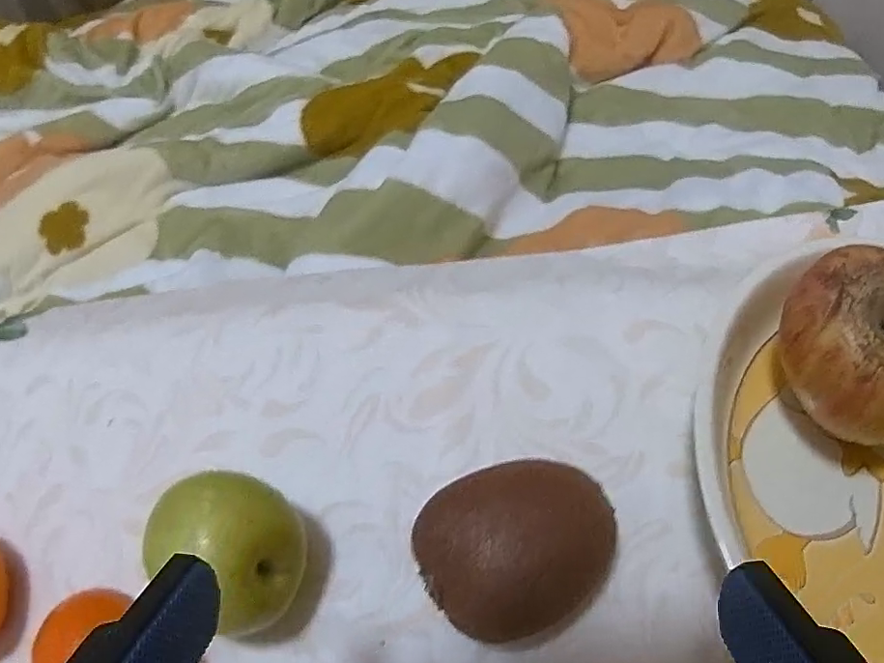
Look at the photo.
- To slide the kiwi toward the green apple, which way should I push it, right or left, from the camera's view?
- Left
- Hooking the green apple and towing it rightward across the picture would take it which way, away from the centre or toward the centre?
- Toward the centre
